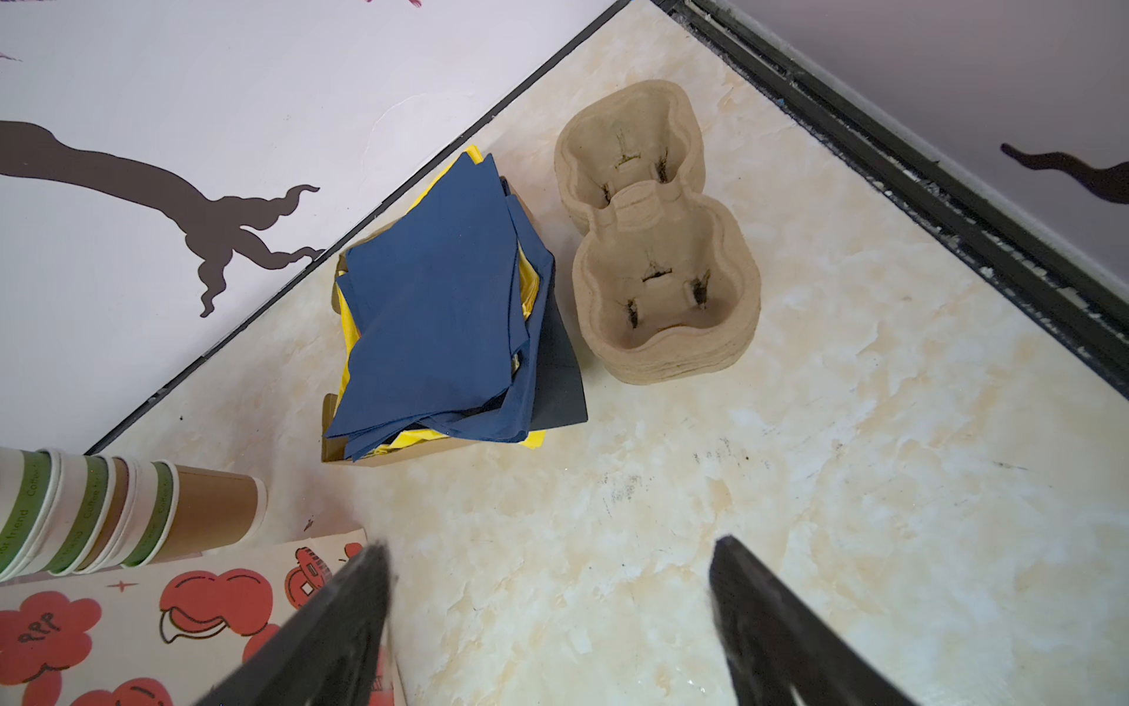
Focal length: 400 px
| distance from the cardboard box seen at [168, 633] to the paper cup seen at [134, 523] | 19.8 centimeters |
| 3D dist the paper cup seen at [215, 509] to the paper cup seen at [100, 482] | 9.2 centimeters |
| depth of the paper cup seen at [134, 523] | 33.5 centimeters |
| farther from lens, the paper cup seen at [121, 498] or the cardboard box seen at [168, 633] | the paper cup |
